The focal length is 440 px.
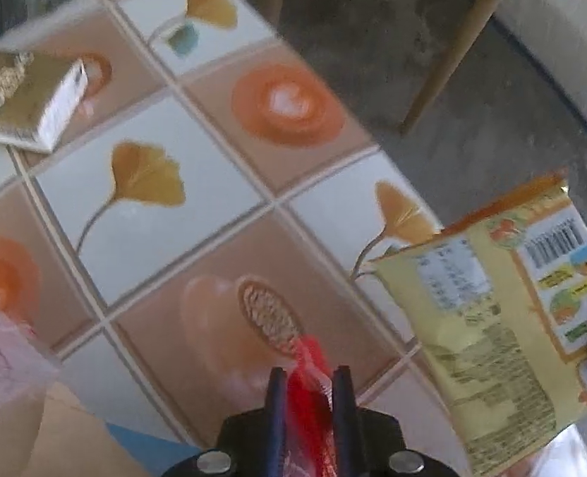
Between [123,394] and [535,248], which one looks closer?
[535,248]

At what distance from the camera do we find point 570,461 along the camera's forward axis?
0.190 metres

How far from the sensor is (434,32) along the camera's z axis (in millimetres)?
1019

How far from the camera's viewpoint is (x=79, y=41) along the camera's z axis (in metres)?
0.241

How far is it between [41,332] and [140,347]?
0.050m

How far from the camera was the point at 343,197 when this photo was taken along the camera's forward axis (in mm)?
223

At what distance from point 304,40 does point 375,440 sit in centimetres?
98.4

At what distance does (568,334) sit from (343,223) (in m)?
0.119

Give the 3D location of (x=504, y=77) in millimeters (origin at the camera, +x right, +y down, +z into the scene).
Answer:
(555, -442, 1003)

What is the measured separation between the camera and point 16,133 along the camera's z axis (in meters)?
0.190

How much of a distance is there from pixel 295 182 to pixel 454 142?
0.762 meters

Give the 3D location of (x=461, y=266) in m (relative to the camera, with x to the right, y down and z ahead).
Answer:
(0.062, 0.010, 0.152)

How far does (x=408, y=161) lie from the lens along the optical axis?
835 millimetres

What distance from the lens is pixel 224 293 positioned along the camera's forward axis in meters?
0.194

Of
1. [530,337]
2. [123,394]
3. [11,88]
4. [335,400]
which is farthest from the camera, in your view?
[11,88]

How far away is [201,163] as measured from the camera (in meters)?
0.219

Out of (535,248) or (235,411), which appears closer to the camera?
(535,248)

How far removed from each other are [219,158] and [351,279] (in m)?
0.091

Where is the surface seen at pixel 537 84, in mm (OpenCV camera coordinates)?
(673, -448, 1023)

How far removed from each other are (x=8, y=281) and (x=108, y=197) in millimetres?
67

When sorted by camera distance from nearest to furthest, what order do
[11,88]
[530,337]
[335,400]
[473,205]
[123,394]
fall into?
[335,400] → [530,337] → [123,394] → [11,88] → [473,205]

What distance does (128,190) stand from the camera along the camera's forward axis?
20.8 cm

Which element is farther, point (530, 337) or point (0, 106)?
point (0, 106)
